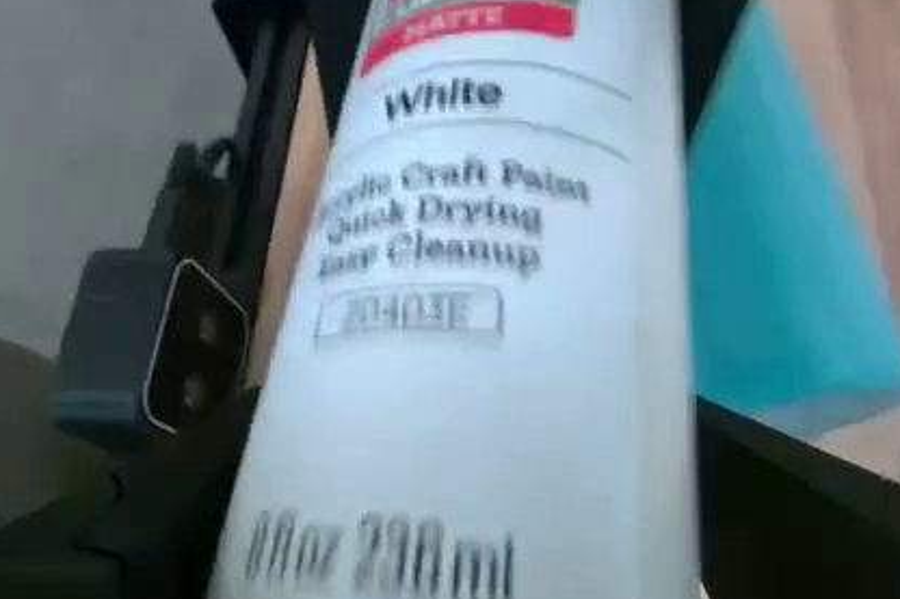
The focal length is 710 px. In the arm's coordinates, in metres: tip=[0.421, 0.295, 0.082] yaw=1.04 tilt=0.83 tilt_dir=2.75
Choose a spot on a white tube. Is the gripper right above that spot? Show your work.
White tube: at (457, 546)
Where the gripper would land: (475, 417)
Gap right in the image ~ 0.001 m
Gap up in the image ~ -0.025 m
Image right, in the arm's axes = (cos(yaw), sin(yaw)) = (cos(1.04), sin(1.04)) = (0.506, 0.862)
Image up, in the arm's axes = (-sin(yaw), cos(yaw)) = (-0.862, 0.506)
Move = gap right * image right + gap up * image up = 0.001 * (0.506, 0.862) + (-0.025) * (-0.862, 0.506) = (0.022, -0.012) m
New position = tip + move = (0.421, 0.295) + (0.022, -0.012) = (0.443, 0.283) m
Length of the move = sqrt(0.022**2 + (-0.012)**2) = 0.025 m
Lined up (within 0.02 m)? 0.025 >= 0.02, so no
